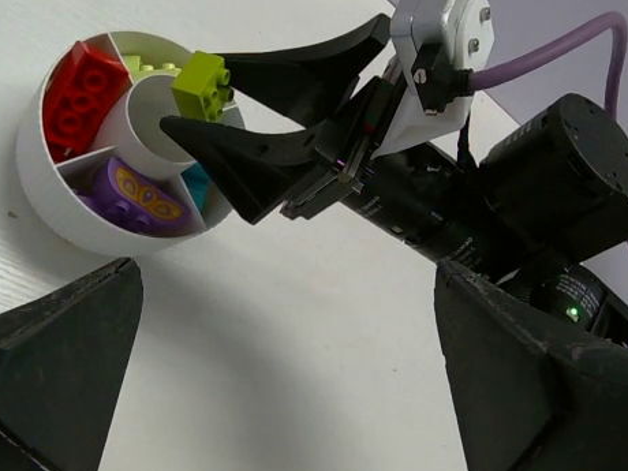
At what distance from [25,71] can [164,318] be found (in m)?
0.219

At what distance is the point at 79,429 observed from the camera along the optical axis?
111 millimetres

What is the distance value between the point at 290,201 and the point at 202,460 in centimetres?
25.2

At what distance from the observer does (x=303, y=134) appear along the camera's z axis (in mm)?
251

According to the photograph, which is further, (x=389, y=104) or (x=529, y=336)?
(x=389, y=104)

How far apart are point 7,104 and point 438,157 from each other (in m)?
0.314

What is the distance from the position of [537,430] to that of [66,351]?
85mm

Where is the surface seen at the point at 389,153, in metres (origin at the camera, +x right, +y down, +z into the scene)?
(0.039, -0.042, 0.274)

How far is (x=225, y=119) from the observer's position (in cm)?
39.6

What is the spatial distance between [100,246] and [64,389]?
277 millimetres

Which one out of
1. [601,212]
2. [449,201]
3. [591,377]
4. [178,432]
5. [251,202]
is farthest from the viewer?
[178,432]

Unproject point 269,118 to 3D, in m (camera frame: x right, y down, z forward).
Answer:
(-0.046, -0.121, 0.547)

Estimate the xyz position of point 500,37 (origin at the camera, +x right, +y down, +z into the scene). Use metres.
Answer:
(0.268, -0.284, 0.759)

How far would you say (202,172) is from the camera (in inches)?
15.75

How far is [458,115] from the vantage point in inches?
8.93

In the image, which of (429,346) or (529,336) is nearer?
(529,336)

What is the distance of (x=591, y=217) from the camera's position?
0.254m

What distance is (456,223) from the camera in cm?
28.4

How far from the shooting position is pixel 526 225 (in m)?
0.273

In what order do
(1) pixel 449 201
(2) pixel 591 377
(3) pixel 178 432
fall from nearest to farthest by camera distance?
(2) pixel 591 377
(1) pixel 449 201
(3) pixel 178 432

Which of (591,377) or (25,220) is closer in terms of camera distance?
(591,377)

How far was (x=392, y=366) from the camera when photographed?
58.5 centimetres
